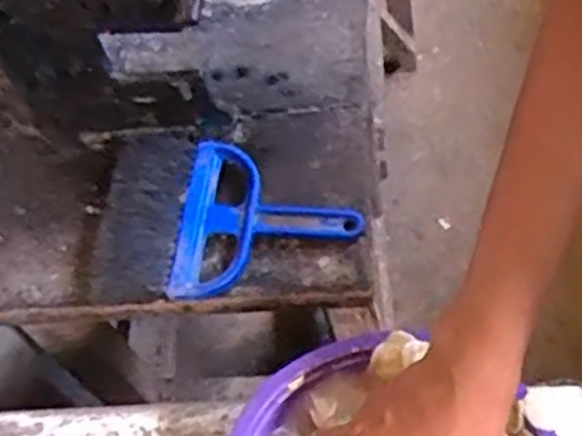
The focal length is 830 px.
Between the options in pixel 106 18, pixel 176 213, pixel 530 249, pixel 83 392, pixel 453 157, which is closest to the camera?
pixel 530 249

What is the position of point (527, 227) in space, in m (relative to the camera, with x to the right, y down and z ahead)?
(0.123, 0.005, 0.421)

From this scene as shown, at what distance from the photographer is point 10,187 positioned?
29.35 inches

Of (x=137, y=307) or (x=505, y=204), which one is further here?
(x=137, y=307)

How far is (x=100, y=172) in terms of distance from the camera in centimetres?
72.8

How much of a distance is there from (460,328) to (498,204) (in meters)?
0.069

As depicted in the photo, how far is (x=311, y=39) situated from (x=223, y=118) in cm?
12.1

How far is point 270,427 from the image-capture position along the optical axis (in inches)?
21.83

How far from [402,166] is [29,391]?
71.2 centimetres

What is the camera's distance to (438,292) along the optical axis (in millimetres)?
1303

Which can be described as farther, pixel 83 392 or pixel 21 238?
pixel 83 392

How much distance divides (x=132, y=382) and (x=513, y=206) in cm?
74.3

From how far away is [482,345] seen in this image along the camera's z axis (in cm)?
42.5

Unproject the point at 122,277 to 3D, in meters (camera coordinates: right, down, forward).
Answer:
(-0.124, 0.044, 0.649)

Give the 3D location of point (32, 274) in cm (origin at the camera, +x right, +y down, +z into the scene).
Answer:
(-20.2, 4.4, 69.5)

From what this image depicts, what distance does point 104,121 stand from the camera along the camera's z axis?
734 mm

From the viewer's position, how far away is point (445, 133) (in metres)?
1.457

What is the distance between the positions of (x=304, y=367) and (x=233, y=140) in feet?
0.784

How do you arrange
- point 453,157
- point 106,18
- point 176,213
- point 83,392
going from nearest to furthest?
point 106,18
point 176,213
point 83,392
point 453,157

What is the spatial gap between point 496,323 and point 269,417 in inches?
7.53

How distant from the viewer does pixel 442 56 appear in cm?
152.9

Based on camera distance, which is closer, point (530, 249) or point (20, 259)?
point (530, 249)

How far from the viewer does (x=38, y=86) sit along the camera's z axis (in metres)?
0.683
